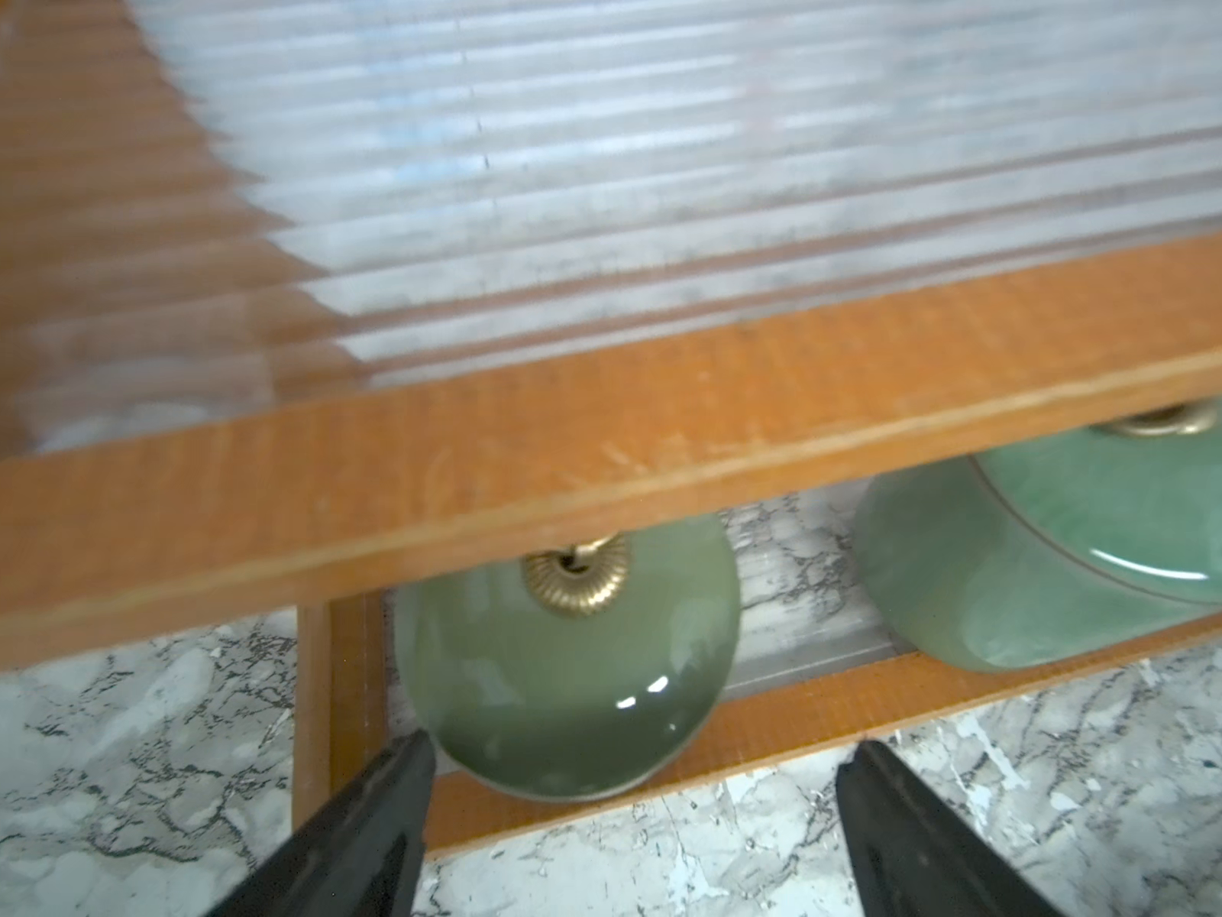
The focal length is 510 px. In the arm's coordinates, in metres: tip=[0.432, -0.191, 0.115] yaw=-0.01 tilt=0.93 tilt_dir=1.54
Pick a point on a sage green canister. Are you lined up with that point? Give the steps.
Sage green canister: at (1044, 549)
Going straight down, the gripper lands at: (623, 749)
Error right in the picture ≈ 0.088 m
Error up in the picture ≈ 0.037 m
Picture right, in the arm's axes = (cos(yaw), sin(yaw)) = (cos(-0.01), sin(-0.01)) = (1.000, -0.010)
Picture up, in the arm's axes = (-sin(yaw), cos(yaw)) = (0.010, 1.000)
Move = error right * picture right + error up * picture up = 0.088 * (1.000, -0.010) + 0.037 * (0.010, 1.000) = (0.088, 0.036) m
Target = tip + move = (0.432, -0.191) + (0.088, 0.036) = (0.520, -0.155) m
Length of the move = sqrt(0.088^2 + 0.036^2) = 0.095 m
Lined up (within 0.02 m)? 0.095 >= 0.02, so no
